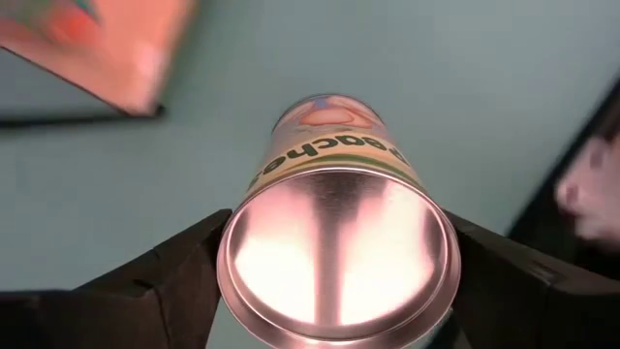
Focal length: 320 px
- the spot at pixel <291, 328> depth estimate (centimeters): 10
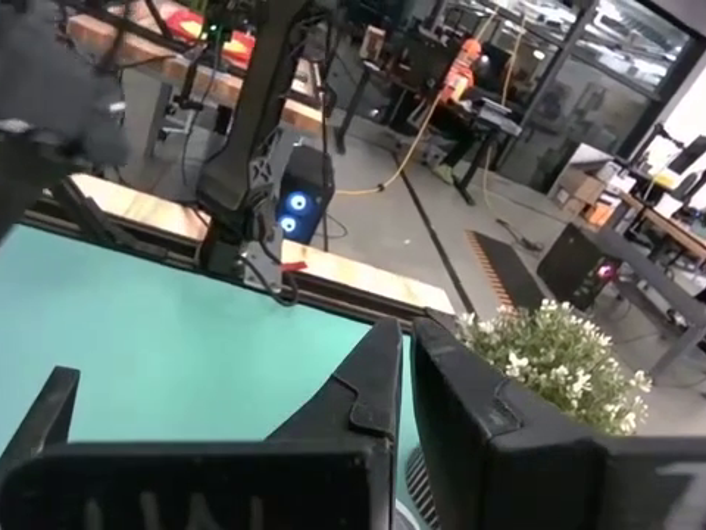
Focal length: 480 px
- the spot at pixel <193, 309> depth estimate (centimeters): 56
